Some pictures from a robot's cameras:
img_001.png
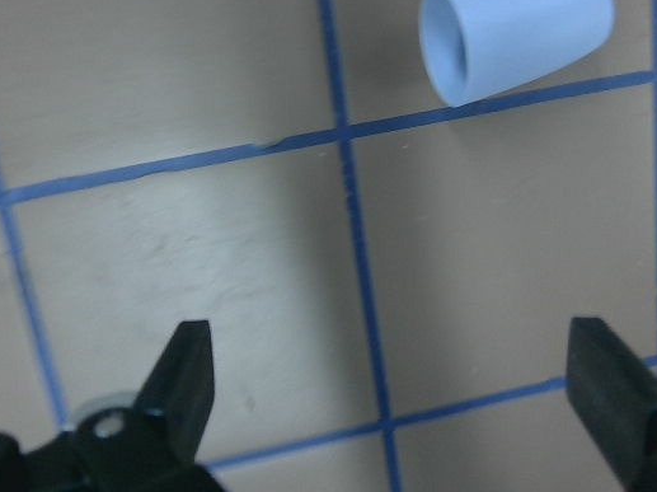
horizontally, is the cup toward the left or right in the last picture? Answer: right
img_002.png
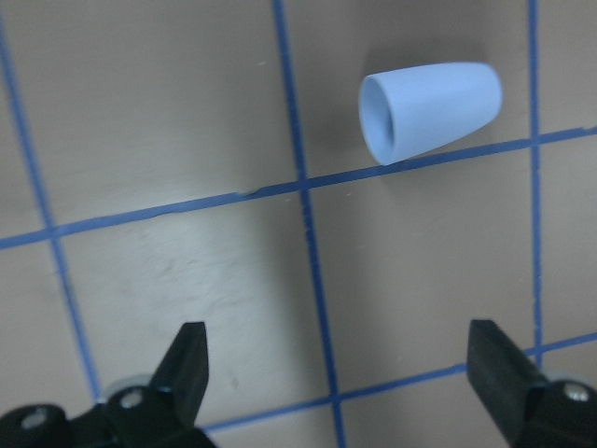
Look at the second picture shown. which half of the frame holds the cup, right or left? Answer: right
